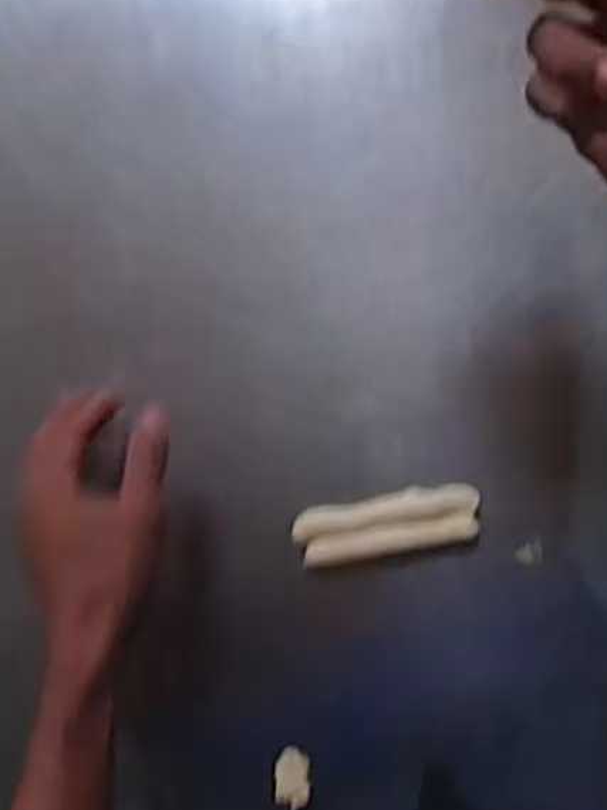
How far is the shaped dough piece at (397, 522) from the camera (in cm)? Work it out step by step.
Edges: (292, 540), (479, 506)
True size ≈ 12.1 cm
Size in the image = sqrt((479 - 292)^2 + (540 - 506)^2) = 190 px
Focal length ≈ 980 px
Depth = focal length * true size / size in the image = 980 * 12.1 / 190 = 62.4 cm
